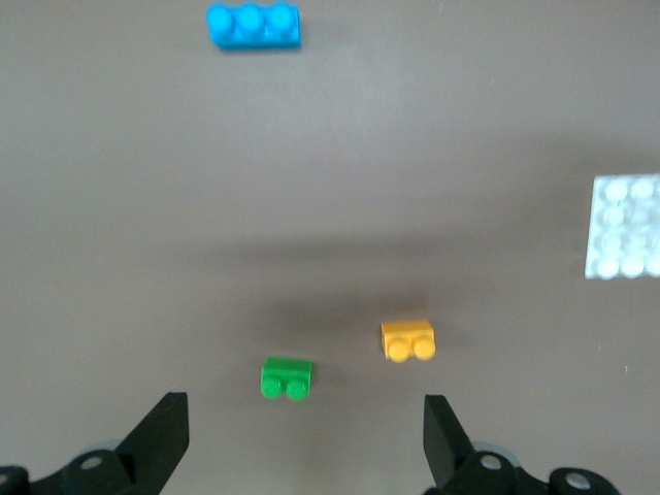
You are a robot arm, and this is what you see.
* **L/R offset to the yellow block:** Right: 10.1 centimetres
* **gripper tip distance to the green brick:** 36.0 centimetres
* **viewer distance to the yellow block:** 49.5 centimetres
